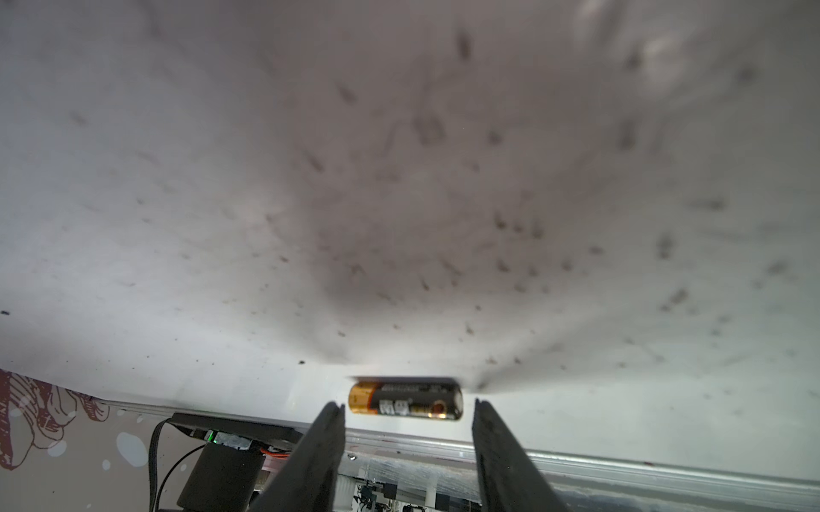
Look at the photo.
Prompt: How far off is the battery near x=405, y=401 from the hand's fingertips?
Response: About 0.4 centimeters

